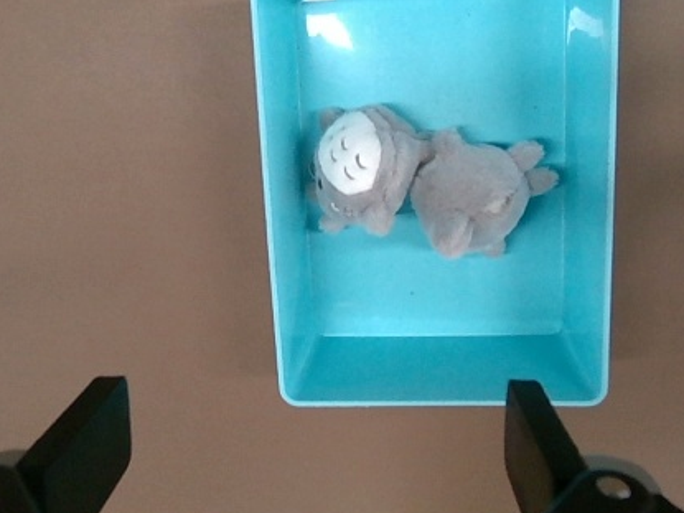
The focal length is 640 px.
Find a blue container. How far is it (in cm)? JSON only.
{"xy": [493, 45], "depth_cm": 51.9}
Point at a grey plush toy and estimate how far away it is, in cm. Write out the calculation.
Position in the image: (472, 192)
Edge pixels: (430, 243), (502, 151)
Apparent span = √((502 − 430)² + (243 − 151)²) = 117 px
Actual span ≈ 8.9 cm
Distance from the camera = focal length × actual span / apparent span = 640 × 8.9 / 117 = 48.7 cm
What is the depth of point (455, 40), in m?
0.521
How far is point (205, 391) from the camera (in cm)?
59.9
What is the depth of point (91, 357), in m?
0.601
